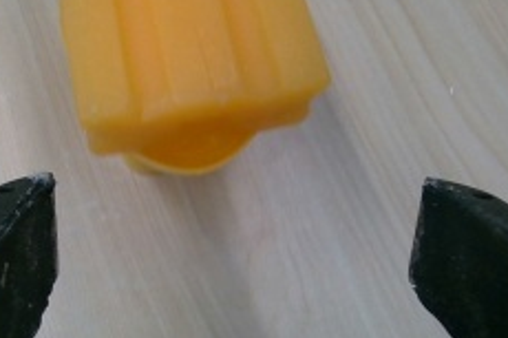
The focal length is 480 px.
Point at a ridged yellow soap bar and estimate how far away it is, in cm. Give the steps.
Position in the image: (199, 67)
Edge pixels: (64, 42), (310, 18)
Size in pixels = √((310 - 64)² + (42 - 18)²) = 247 px
Physical size ≈ 7.5 cm
Distance from the camera = focal length · physical size / size in pixels = 480 · 7.5 / 247 = 14.6 cm
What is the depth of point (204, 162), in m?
0.158
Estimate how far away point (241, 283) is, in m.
0.200
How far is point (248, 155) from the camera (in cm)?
21.8
